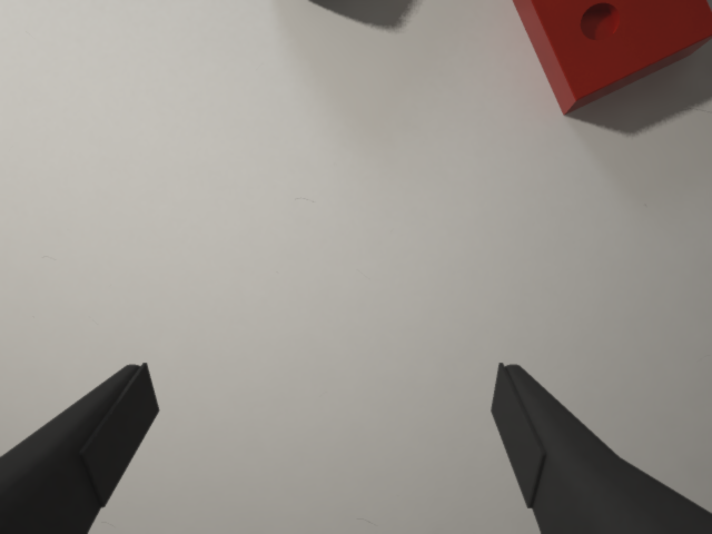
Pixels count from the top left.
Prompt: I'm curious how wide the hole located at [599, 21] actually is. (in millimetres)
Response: 14

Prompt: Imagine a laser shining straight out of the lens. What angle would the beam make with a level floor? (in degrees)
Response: 74

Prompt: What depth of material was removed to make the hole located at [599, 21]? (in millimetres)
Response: 6

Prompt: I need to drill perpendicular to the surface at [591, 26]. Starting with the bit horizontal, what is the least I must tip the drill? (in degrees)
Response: 90

